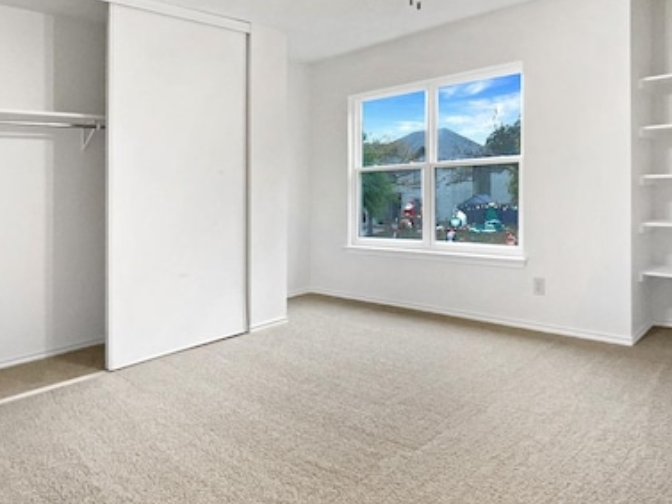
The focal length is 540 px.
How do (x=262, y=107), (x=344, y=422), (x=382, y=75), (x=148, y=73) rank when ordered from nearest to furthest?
(x=344, y=422) < (x=148, y=73) < (x=262, y=107) < (x=382, y=75)

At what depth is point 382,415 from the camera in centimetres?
274

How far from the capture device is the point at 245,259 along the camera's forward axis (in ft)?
14.3

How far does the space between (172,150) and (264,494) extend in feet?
8.32

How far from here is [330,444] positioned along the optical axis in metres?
2.46

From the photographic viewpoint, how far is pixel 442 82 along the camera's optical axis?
186 inches

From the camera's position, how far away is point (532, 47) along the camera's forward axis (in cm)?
404

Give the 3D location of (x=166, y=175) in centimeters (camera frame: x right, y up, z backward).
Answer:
(-118, 54, -378)

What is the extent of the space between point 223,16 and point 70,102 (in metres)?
1.28

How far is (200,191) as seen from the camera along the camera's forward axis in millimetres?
4006

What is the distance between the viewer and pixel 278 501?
79.6 inches

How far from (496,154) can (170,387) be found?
3.12m

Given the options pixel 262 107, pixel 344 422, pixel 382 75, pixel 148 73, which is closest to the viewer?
pixel 344 422

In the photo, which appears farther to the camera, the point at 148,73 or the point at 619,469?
the point at 148,73

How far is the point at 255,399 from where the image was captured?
9.86 feet

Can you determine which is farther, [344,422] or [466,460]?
[344,422]

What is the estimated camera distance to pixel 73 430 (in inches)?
105

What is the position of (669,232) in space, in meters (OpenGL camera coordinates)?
(2.54, 0.15, -4.01)

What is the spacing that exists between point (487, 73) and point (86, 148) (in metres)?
3.21

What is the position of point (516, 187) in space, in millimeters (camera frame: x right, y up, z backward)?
(1493, 537, -4378)

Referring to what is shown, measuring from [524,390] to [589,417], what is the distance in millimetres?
417

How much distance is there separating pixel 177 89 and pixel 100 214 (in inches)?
45.1

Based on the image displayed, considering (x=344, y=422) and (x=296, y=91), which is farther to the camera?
(x=296, y=91)
